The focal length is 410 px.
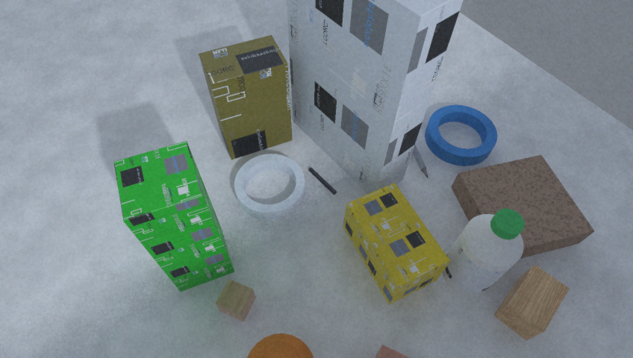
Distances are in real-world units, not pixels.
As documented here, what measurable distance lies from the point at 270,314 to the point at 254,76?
30.1cm

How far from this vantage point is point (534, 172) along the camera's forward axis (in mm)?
585

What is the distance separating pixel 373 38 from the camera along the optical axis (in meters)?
0.41

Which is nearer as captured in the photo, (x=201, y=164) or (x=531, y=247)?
(x=531, y=247)

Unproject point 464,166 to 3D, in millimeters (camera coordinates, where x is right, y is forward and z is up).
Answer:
(230, 639, 19)

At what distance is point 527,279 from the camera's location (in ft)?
1.60

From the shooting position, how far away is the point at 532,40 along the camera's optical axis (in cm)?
224.6

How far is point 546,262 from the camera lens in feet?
1.81

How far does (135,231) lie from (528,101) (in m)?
0.66

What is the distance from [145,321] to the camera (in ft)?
1.65

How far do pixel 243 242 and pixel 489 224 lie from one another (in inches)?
12.31

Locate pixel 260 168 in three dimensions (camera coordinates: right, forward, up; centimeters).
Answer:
(-8.4, 62.2, 1.5)

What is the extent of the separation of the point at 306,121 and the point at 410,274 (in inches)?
11.47

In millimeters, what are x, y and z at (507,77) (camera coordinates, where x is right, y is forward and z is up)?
(349, 752, 187)

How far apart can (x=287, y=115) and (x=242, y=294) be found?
26.6 centimetres

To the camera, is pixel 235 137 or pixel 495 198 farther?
pixel 235 137

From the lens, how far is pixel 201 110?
698 millimetres

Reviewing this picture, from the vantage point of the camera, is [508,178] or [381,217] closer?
[381,217]

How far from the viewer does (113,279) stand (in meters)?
0.53

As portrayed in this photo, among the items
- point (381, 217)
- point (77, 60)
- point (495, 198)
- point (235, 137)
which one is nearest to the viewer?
point (381, 217)

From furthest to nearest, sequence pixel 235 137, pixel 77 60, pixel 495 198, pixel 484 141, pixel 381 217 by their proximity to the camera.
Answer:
pixel 77 60 > pixel 484 141 > pixel 235 137 > pixel 495 198 > pixel 381 217

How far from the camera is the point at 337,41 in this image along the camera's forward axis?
463 mm

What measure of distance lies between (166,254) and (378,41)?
12.27 inches
